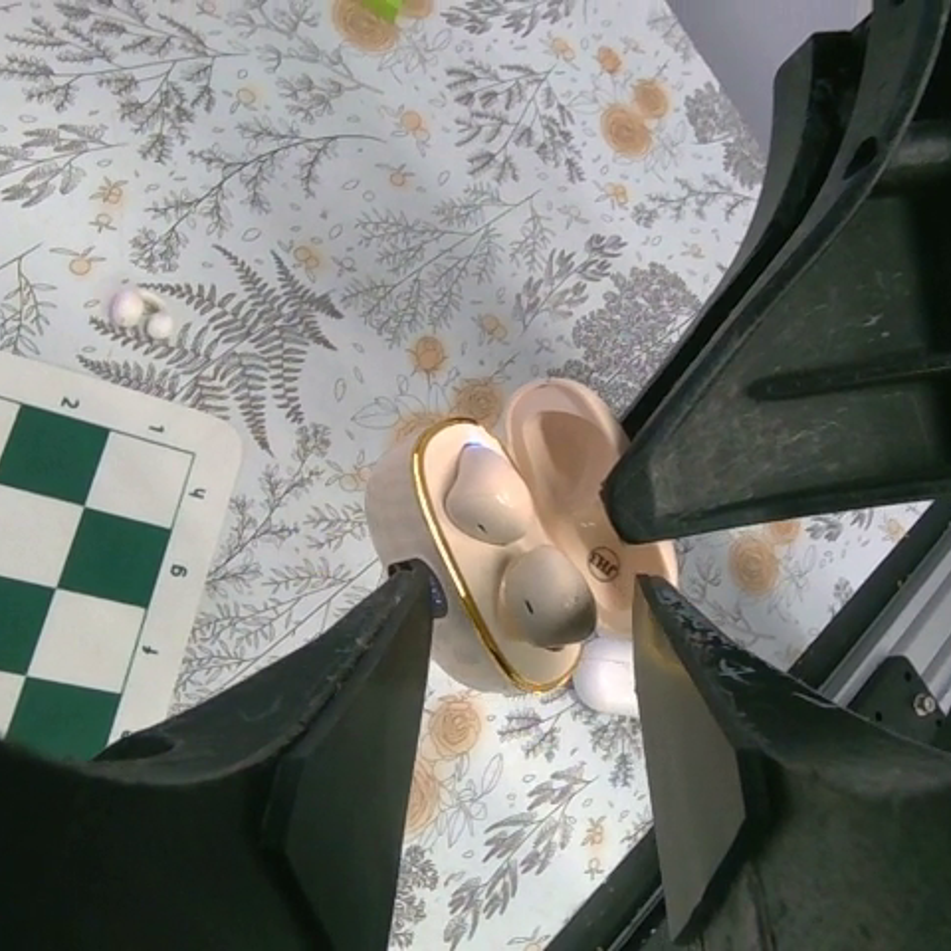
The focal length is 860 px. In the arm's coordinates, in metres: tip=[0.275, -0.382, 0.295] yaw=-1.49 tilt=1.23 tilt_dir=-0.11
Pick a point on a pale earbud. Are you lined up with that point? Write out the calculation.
Pale earbud: at (486, 500)
Where the gripper would land if lowered straight down: (528, 591)
Gap right in the picture ≈ -0.011 m
Gap up in the picture ≈ 0.015 m
Picture right, in the arm's axes = (cos(yaw), sin(yaw)) = (cos(-1.49), sin(-1.49)) = (0.081, -0.997)
Picture up, in the arm's axes = (-sin(yaw), cos(yaw)) = (0.997, 0.081)
Move = gap right × picture right + gap up × picture up = -0.011 × (0.081, -0.997) + 0.015 × (0.997, 0.081) = (0.014, 0.012) m
Goal = tip + move = (0.275, -0.382) + (0.014, 0.012) = (0.289, -0.370) m
Distance to move = √(0.014² + 0.012²) = 0.018 m
Lined up (within 0.02 m)? 0.018 < 0.02, so yes
